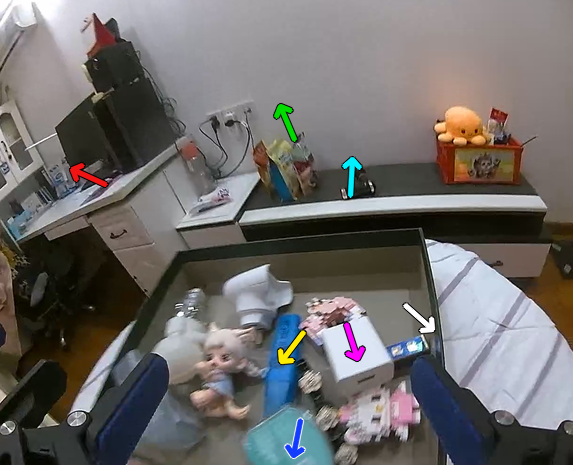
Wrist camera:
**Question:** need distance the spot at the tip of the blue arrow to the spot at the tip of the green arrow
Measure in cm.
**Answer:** 122.3

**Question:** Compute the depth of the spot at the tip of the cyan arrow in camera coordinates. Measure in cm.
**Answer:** 121.8

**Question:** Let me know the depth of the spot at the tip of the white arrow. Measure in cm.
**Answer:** 18.2

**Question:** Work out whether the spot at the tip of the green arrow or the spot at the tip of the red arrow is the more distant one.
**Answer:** spot at the tip of the red arrow

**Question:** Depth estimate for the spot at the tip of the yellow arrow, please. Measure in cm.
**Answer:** 22.2

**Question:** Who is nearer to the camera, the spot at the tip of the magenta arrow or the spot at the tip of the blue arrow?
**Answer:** spot at the tip of the blue arrow

